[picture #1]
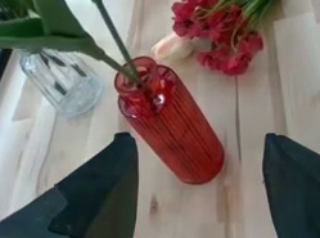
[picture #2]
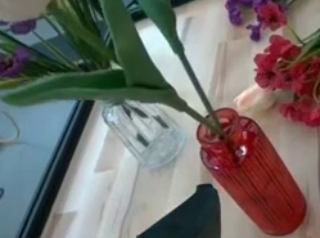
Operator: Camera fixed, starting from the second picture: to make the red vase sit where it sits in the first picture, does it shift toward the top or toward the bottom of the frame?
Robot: Toward the top
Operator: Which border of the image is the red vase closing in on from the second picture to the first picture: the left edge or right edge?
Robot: Left edge
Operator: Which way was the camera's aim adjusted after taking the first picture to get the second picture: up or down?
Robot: Up
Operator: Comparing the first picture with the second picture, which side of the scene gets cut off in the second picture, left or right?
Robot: Right
